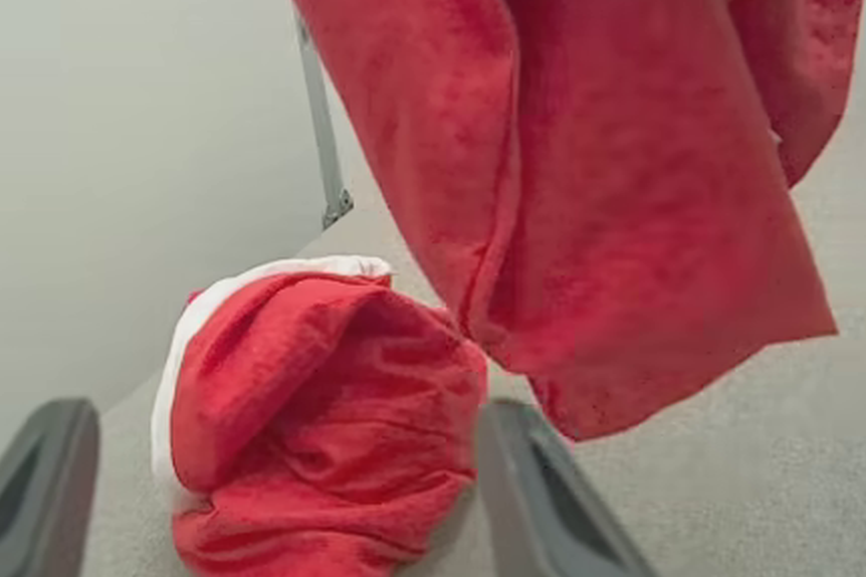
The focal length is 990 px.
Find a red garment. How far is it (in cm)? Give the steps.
Position in the image: (322, 391)
Endpoints: (174, 350), (439, 521)
Apparent size = √((439 - 174)² + (521 - 350)²) = 315 px
True size ≈ 12.1 cm
Depth = focal length × true size / apparent size = 990 × 12.1 / 315 = 38.0 cm
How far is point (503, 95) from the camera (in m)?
0.195
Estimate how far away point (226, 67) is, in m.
1.285
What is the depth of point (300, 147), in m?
1.464
